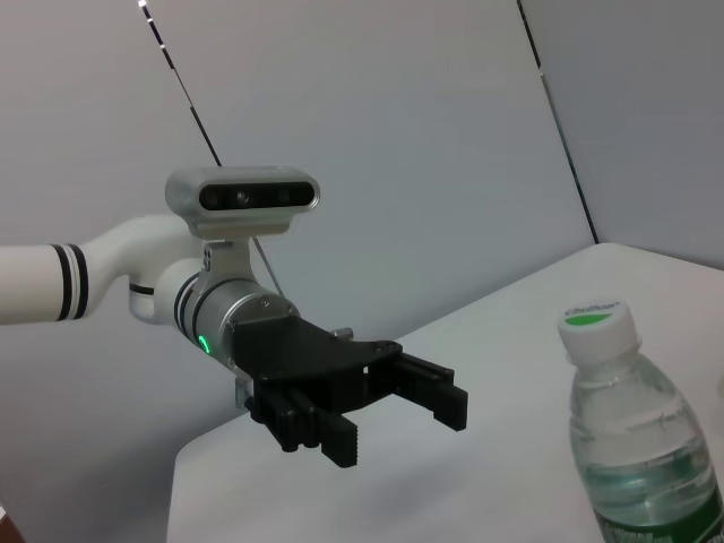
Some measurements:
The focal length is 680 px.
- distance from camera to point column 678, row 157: 68.4 centimeters
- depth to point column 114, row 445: 82.7 centimeters
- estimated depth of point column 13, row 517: 82.3 centimeters
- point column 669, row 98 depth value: 65.5 centimeters
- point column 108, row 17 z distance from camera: 73.6 centimeters
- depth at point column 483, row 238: 88.9 centimeters
